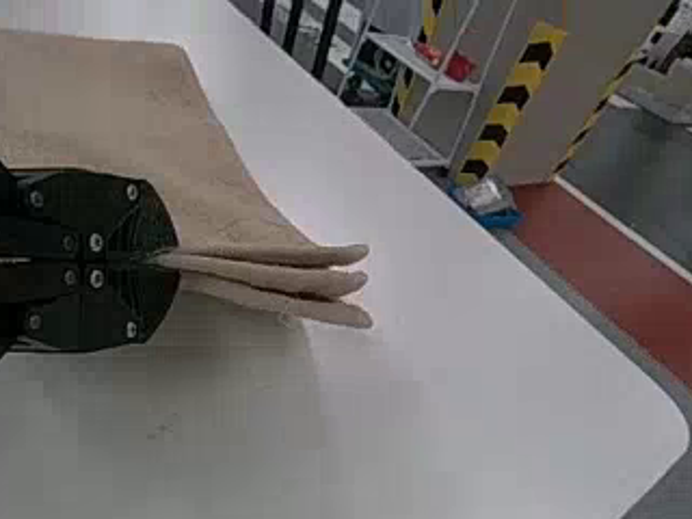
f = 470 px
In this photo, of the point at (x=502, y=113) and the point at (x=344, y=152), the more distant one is the point at (x=502, y=113).
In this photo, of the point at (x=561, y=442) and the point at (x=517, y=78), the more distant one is the point at (x=517, y=78).
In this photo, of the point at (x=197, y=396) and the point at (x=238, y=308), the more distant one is the point at (x=238, y=308).
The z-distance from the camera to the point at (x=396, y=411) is 0.259m.
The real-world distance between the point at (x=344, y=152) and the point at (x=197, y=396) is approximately 0.303m.
